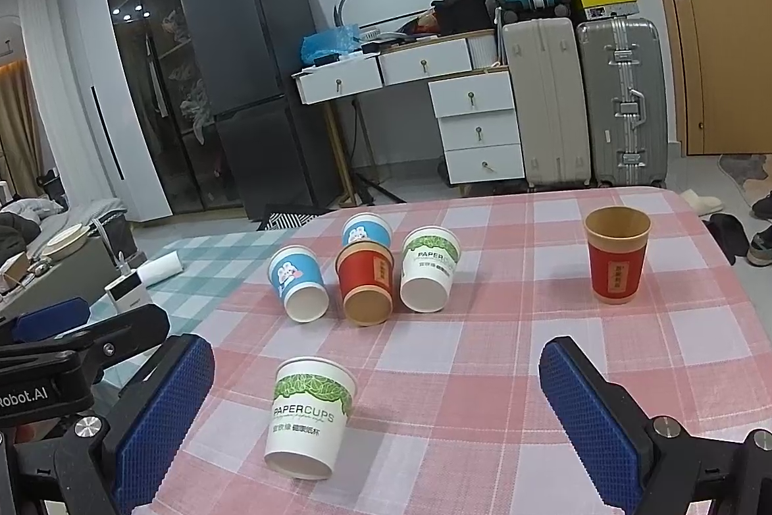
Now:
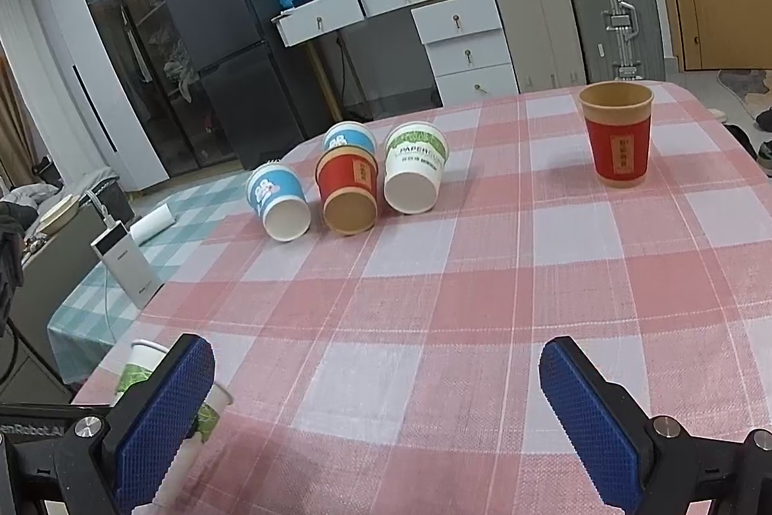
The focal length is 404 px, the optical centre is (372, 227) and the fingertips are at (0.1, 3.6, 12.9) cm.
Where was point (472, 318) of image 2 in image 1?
[472, 418]
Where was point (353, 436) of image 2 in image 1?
[366, 510]
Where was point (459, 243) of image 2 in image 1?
[464, 347]
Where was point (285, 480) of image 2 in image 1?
out of view
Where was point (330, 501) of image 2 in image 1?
out of view
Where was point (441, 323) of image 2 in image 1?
[445, 420]
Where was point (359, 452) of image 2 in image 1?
out of view
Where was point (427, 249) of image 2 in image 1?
[435, 349]
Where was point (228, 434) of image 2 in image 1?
[248, 498]
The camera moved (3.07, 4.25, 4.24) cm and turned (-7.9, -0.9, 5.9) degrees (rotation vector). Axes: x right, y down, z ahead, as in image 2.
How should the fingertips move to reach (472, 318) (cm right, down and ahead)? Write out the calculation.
Same point in image 1: (472, 418)
Lens distortion: too large to triangulate
Depth ≈ 28.0 cm
Right of the camera ≈ 7.2 cm
Down from the camera ≈ 6.6 cm
From the fingertips = (right, down, depth) − fingertips = (7.2, 6.6, 28.0) − (0.1, 3.6, 12.9) = (7.1, 3.0, 15.1) cm
Is that point where the fingertips would close? no
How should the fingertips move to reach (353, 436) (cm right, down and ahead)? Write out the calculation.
Same point in image 1: (366, 510)
Lens distortion: too large to triangulate
Depth ≈ 23.0 cm
Right of the camera ≈ -1.2 cm
Down from the camera ≈ 13.2 cm
From the fingertips = (right, down, depth) − fingertips = (-1.2, 13.2, 23.0) − (0.1, 3.6, 12.9) = (-1.3, 9.6, 10.1) cm
Is that point where the fingertips would close? no
